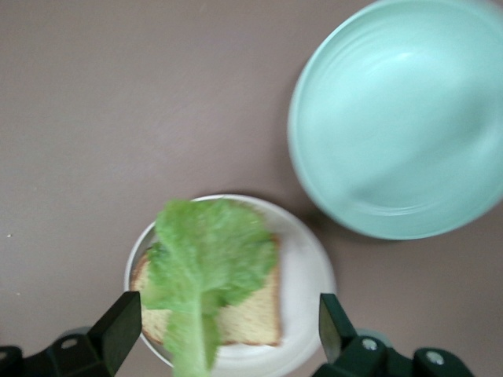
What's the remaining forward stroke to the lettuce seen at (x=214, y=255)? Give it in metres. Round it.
0.10 m
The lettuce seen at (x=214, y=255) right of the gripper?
no
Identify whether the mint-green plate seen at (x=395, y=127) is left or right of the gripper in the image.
right
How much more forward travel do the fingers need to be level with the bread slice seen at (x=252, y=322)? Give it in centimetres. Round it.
12 cm
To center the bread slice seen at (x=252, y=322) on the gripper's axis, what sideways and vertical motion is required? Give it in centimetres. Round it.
right: 1 cm, down: 9 cm
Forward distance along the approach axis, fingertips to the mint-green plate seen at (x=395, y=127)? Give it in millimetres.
119 mm
